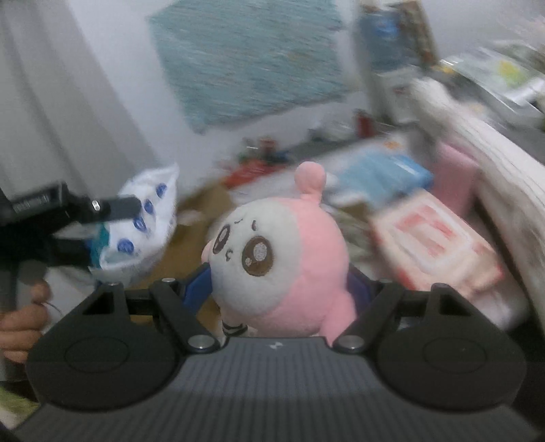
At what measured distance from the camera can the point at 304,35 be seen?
1441 mm

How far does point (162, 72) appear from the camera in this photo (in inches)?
65.82

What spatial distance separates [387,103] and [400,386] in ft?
5.934

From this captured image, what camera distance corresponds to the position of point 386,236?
0.321m

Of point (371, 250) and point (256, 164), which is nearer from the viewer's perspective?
point (371, 250)

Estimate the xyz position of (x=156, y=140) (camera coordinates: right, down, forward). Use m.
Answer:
(-0.791, -0.459, 1.537)

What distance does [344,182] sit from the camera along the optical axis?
50.0 centimetres

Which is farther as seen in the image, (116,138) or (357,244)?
(116,138)

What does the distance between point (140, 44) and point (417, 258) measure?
214.8 cm

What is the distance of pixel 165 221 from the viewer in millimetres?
225

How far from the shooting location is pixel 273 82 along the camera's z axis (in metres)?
1.687

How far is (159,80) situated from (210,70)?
412mm

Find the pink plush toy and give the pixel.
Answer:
(279,252)

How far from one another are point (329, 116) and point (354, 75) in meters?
0.369

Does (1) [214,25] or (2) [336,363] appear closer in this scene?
(2) [336,363]

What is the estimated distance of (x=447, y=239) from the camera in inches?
10.10

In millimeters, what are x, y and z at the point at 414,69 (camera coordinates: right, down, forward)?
(895, -890, 1268)

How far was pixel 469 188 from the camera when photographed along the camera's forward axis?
0.280 m
